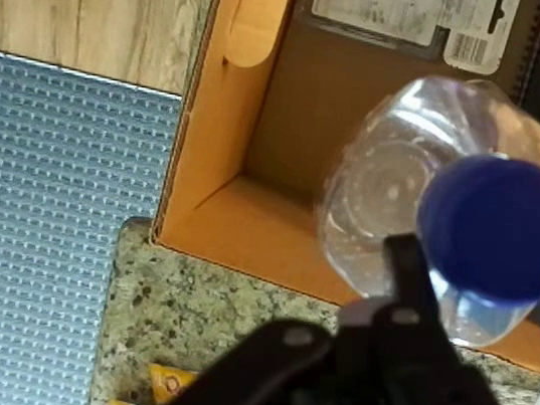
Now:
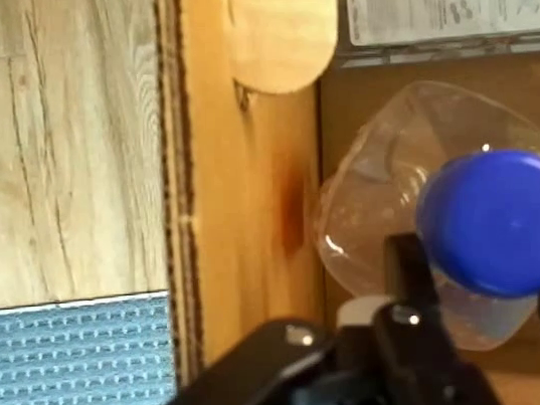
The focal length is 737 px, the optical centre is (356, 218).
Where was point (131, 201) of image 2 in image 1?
[145, 5]
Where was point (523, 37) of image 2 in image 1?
[406, 44]
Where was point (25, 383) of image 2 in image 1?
[16, 121]
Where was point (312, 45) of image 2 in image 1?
[260, 50]
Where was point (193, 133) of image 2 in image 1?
[199, 86]
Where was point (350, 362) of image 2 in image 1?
on the gripper
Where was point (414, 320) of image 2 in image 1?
on the gripper
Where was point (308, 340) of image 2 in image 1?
on the gripper
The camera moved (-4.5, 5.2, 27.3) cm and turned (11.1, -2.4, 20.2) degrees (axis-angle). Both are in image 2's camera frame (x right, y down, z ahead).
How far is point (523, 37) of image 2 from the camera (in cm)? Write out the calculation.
Match in image 1: (406, 44)
Lens distortion: small
Without the rotation = (406, 44) rotated by (-11.1, 2.4, -20.2) degrees = (398, 175)
Disparity in y = 175 − 37 = 138 px
Pixels from centre = 175 − 218 = -43 px
Depth = (focal length × move down − pixels from centre × move ahead) / disparity = (737 × 5.2 − (-43) × 27.3) / 138 = (3832.4 − (-1173.9)) / 138 = 5006.3 / 138 = 36.3 cm
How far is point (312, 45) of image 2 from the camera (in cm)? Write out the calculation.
Match in image 1: (260, 50)
Lens distortion: small
Without the rotation = (260, 50) rotated by (-11.1, 2.4, -20.2) degrees = (266, 230)
Disparity in y = 230 − 45 = 185 px
Pixels from centre = 230 − 218 = 12 px
Depth = (focal length × move down − pixels from centre × move ahead) / disparity = (737 × 5.2 − 12 × 27.3) / 185 = (3832.4 − 327.6) / 185 = 3504.8 / 185 = 18.9 cm
